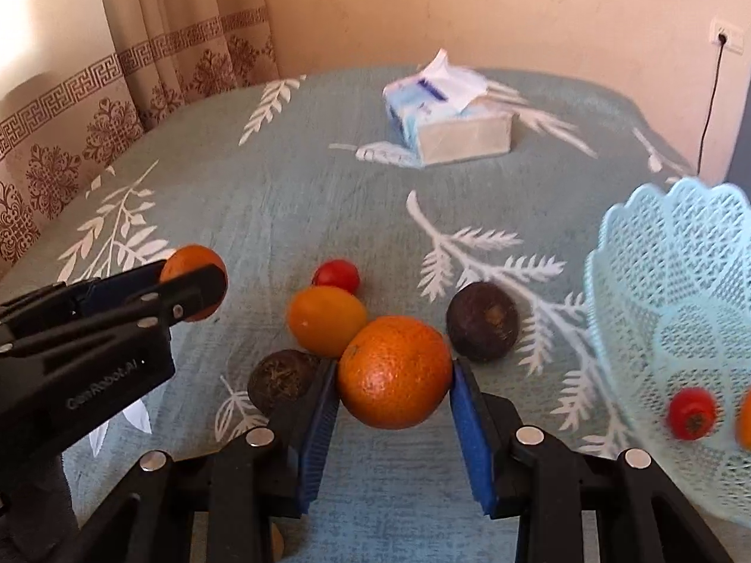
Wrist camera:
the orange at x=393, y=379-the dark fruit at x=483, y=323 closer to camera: orange
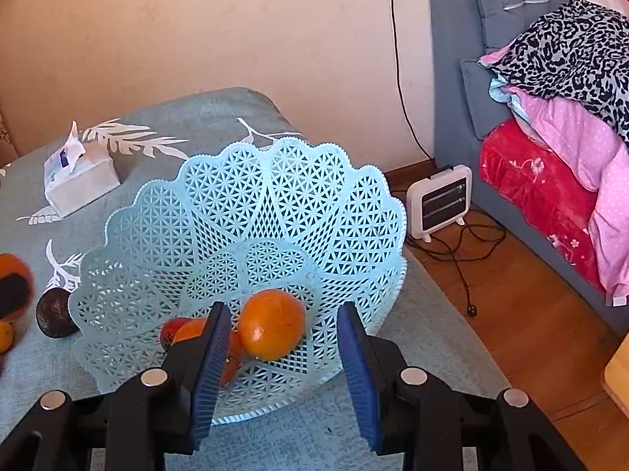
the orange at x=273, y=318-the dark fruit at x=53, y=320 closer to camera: orange
